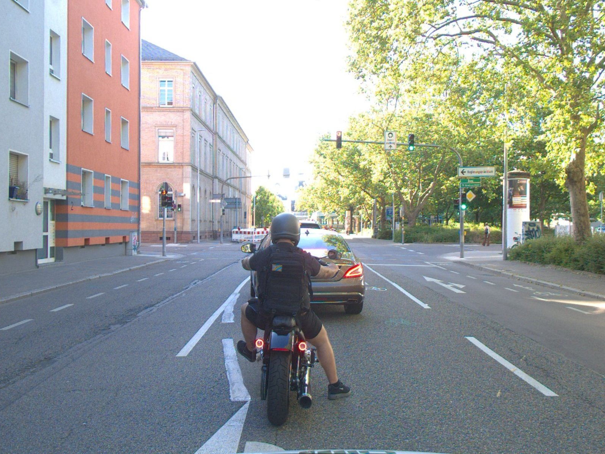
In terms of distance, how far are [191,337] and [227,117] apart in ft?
206

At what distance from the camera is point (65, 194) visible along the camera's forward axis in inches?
829

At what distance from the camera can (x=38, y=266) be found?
65.3ft

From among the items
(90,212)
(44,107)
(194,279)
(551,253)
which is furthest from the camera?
(90,212)

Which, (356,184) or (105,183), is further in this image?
(356,184)

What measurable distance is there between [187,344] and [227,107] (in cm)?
5948

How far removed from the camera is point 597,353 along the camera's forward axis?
299 inches

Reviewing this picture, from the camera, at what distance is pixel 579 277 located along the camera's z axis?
18.0 metres

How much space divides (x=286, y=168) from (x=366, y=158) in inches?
439

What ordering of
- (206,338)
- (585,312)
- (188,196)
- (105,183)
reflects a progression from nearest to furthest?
(206,338)
(585,312)
(105,183)
(188,196)

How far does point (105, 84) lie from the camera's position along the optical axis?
25968mm

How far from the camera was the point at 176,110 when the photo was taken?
48300 mm

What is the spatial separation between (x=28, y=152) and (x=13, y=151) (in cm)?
93

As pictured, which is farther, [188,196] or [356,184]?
[356,184]

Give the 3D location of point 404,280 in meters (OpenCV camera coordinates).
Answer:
(2.85, 1.43, 17.08)

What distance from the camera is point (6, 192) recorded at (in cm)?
1740

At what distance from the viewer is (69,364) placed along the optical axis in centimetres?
706

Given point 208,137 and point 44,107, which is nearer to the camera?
point 44,107

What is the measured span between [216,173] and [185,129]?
502 inches

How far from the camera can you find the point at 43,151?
781 inches

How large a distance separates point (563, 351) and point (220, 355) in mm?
4305

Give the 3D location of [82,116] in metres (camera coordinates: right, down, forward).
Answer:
(-8.38, -4.01, 23.37)

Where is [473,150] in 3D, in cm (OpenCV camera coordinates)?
(1403, -603, 4988)
